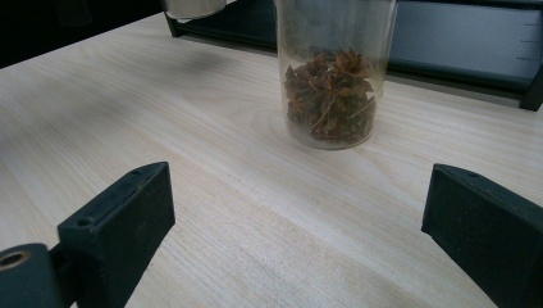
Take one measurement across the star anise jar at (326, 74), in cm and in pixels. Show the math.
Physical size ~ 6.1 cm
Opposite edges: (281, 74), (384, 74)
Apparent size = 384 - 281 = 103 px
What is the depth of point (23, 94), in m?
0.289
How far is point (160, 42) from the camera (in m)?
0.365
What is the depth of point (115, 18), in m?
0.554
